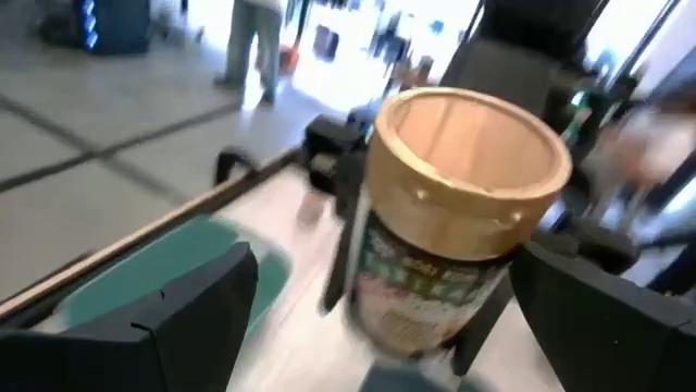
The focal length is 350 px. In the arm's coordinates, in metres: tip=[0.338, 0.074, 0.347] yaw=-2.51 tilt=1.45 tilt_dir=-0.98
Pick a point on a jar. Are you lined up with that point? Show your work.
Jar: pixel (462, 207)
Spot straight below the gripper: (383, 260)
Offset right in the image ~ 0.009 m
Offset up in the image ~ -0.011 m, ignoring height (the point only appears above the landing spot because of the viewpoint)
Image right, in the arm's axes = (cos(yaw), sin(yaw)) = (cos(-2.51), sin(-2.51)) = (-0.807, -0.590)
Image up, in the arm's axes = (-sin(yaw), cos(yaw)) = (0.590, -0.807)
Move = offset right * image right + offset up * image up = 0.009 * (-0.807, -0.590) + (-0.011) * (0.590, -0.807) = (-0.014, 0.004) m
Target = tip + move = (0.338, 0.074) + (-0.014, 0.004) = (0.324, 0.078) m
Length of the move = sqrt((-0.014)**2 + 0.004**2) = 0.015 m
Lined up (within 0.02 m)? 0.015 < 0.02, so yes
